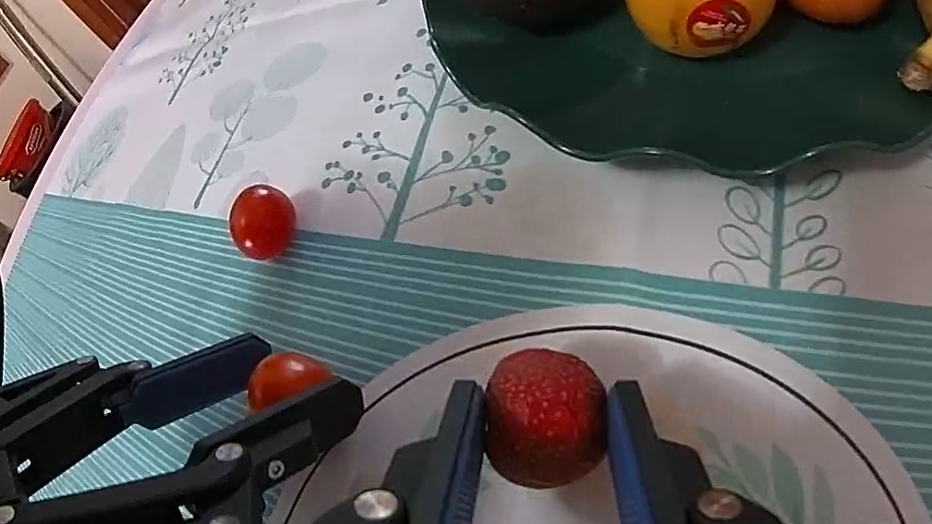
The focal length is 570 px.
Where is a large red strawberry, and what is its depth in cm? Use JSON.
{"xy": [544, 399], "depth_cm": 11.5}
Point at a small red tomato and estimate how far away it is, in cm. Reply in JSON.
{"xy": [262, 216], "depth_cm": 19.1}
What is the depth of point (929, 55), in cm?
12.6
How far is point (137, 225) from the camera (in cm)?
25.5
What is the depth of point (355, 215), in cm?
20.2
